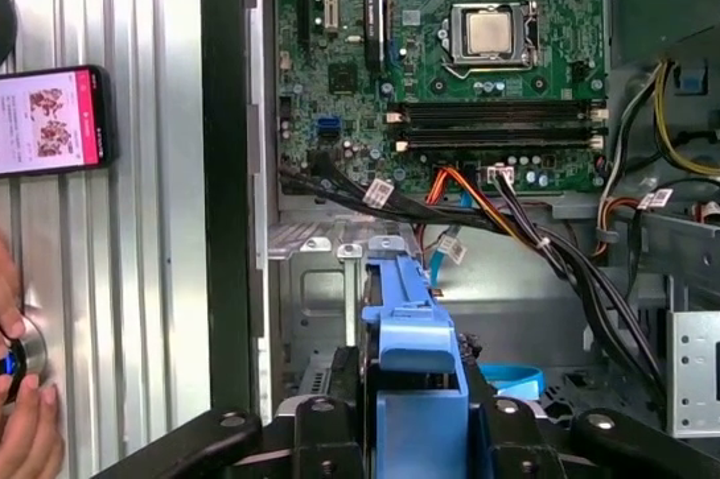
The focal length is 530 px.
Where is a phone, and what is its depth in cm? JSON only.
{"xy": [25, 123], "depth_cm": 39.9}
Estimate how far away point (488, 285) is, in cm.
41.1
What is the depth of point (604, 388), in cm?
39.0
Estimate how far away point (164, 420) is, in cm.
41.2
